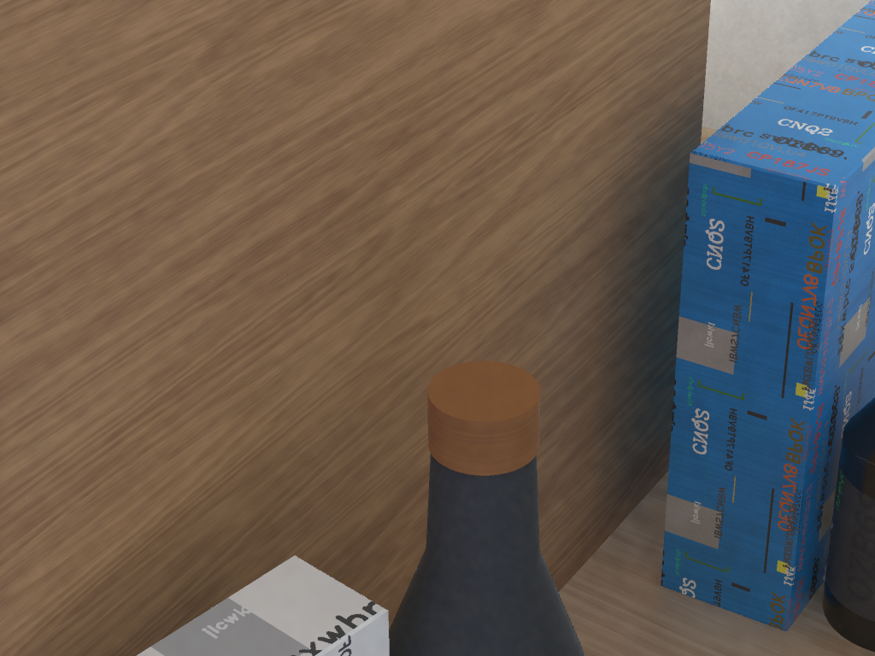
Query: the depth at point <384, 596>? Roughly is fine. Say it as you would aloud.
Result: Sixty-six centimetres.
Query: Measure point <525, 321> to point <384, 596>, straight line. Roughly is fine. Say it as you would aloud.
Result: Eleven centimetres.
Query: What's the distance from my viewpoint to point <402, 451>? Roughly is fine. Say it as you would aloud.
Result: Sixty-five centimetres.
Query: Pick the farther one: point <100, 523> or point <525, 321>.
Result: Point <525, 321>.
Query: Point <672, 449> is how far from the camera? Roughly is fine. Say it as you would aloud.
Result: Seventy-seven centimetres.
